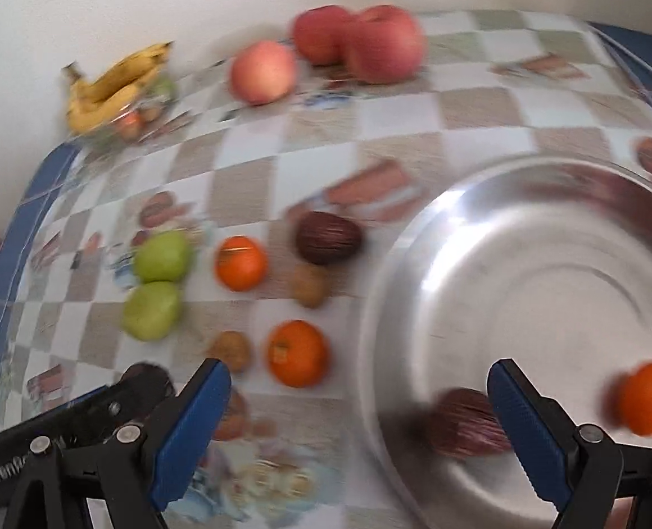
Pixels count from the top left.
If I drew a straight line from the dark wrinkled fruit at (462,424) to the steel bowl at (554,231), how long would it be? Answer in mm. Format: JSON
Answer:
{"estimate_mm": 127}
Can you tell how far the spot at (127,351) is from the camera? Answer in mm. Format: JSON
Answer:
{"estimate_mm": 236}
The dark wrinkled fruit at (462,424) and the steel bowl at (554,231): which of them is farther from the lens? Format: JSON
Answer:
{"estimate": "steel bowl"}
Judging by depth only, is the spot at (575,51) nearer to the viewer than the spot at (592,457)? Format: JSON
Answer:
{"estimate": false}
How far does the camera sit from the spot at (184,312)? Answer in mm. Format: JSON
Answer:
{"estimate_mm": 234}
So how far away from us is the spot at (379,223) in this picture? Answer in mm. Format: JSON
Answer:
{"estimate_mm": 214}
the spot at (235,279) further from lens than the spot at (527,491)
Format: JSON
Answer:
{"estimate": true}
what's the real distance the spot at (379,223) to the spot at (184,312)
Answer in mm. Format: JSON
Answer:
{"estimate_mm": 151}
